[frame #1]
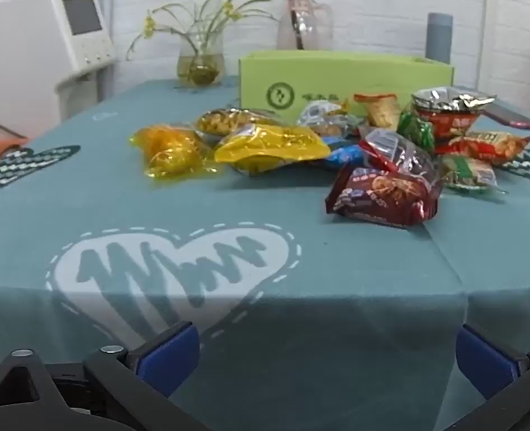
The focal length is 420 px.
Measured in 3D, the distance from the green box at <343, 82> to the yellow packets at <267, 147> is 22cm.
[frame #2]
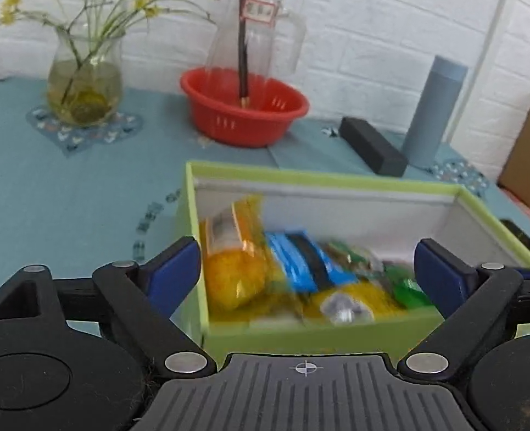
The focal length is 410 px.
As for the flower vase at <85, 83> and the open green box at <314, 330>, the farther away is the flower vase.
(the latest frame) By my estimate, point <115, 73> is 50cm from the camera.
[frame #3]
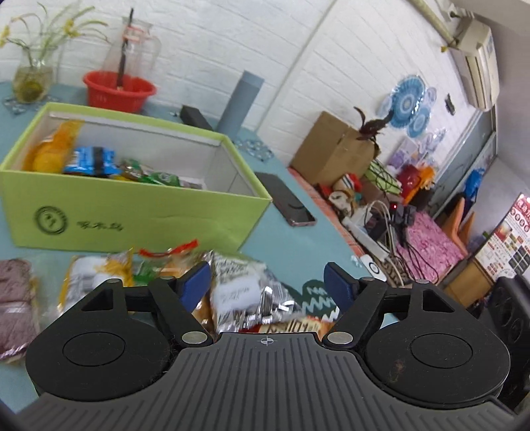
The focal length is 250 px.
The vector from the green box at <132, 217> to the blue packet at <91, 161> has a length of 10cm.
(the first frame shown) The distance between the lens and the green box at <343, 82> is 51cm.
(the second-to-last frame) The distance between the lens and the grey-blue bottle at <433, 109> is 59cm.
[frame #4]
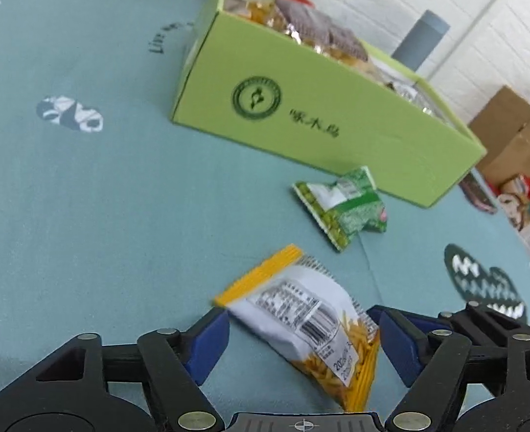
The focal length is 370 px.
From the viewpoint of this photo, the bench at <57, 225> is 16cm away.
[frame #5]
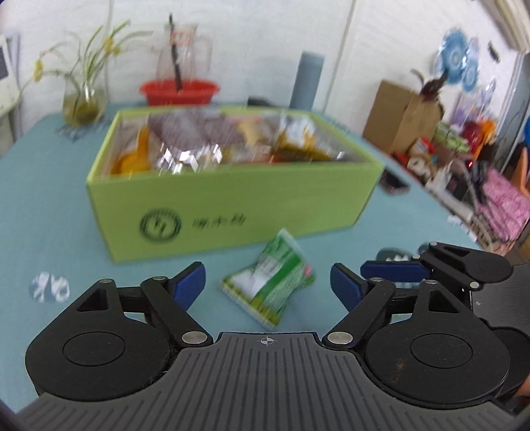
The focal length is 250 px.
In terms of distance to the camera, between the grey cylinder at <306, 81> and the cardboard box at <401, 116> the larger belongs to the cardboard box.
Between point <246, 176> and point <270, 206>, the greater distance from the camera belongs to point <270, 206>.
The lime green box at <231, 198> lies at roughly 20cm from the camera.
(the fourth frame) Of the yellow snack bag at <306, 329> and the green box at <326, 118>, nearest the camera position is the yellow snack bag.
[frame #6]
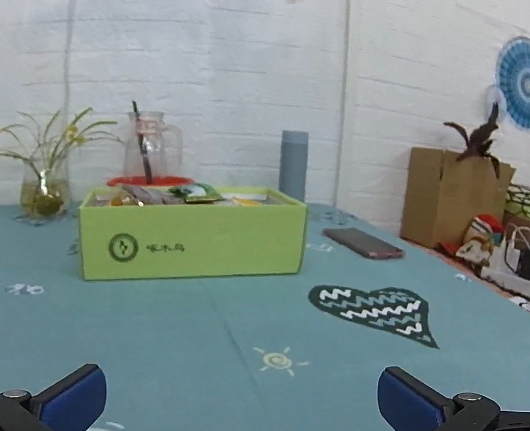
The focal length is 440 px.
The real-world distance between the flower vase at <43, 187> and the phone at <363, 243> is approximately 63cm.
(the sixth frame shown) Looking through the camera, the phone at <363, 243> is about 73cm away.
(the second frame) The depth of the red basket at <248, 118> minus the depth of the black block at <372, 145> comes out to -9cm.
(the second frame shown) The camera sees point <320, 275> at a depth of 30cm.
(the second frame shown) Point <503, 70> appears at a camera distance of 72cm.
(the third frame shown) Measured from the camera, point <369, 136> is 76cm away.
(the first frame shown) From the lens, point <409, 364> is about 23cm away.
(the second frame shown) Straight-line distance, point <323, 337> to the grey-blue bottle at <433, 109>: 50cm.
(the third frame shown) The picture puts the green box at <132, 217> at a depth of 20cm.
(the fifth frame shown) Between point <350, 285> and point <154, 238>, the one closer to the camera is point <350, 285>.
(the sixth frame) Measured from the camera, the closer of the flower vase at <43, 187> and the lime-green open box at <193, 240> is the lime-green open box.
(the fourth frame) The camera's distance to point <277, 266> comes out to 19cm.
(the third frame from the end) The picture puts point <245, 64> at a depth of 23cm.
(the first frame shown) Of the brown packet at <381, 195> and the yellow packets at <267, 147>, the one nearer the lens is the brown packet.
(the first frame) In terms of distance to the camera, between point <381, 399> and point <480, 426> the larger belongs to point <381, 399>.
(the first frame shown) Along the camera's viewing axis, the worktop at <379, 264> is 25cm out.
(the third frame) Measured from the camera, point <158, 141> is 32cm away.
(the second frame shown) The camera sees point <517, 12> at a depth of 64cm.
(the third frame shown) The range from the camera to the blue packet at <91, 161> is 22cm.
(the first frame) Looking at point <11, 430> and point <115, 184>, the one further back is point <115, 184>.
